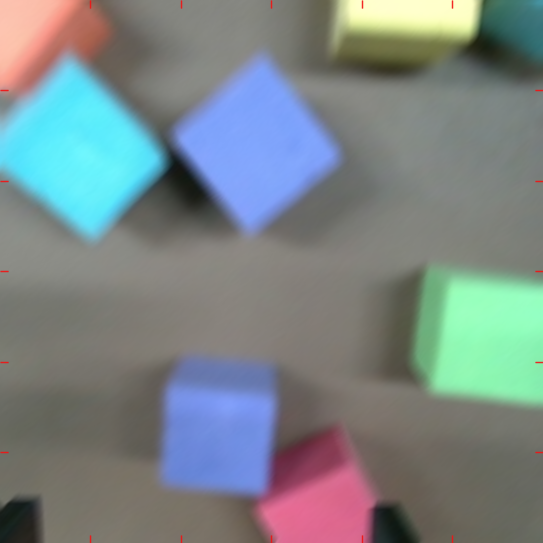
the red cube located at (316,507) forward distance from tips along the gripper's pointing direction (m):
0.14
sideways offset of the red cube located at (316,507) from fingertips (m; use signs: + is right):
+0.05
